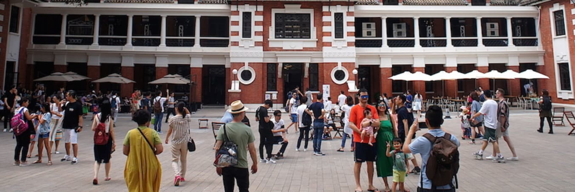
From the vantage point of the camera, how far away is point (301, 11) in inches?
931

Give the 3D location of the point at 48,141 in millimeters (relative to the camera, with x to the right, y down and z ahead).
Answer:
(-6215, 1183, 7949)

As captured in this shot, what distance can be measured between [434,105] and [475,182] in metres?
3.44

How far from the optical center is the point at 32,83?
23953 mm

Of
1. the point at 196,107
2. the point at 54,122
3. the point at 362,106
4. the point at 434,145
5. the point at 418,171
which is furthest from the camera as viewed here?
the point at 196,107

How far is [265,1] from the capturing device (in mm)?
23344

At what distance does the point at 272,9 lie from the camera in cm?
2355

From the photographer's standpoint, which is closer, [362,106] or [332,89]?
[362,106]

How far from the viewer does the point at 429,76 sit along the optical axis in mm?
22359

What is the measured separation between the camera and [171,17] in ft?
87.0

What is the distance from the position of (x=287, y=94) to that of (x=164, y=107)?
9356 millimetres

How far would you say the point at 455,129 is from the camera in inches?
543

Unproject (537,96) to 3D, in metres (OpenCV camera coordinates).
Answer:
(19.08, 0.06, 23.28)

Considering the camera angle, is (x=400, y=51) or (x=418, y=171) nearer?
(x=418, y=171)

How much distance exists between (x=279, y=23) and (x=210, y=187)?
19.3m

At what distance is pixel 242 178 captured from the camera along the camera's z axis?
4.18 metres

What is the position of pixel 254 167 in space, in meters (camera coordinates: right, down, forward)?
(-0.47, 1.03, 4.39)

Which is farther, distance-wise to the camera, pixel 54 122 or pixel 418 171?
pixel 54 122

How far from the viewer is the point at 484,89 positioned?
2430cm

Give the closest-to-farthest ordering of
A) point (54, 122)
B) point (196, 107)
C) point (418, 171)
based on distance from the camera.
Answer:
point (418, 171) → point (54, 122) → point (196, 107)

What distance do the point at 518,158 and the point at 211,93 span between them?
951 inches

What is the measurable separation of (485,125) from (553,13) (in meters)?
23.5

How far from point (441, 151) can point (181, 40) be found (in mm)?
24865
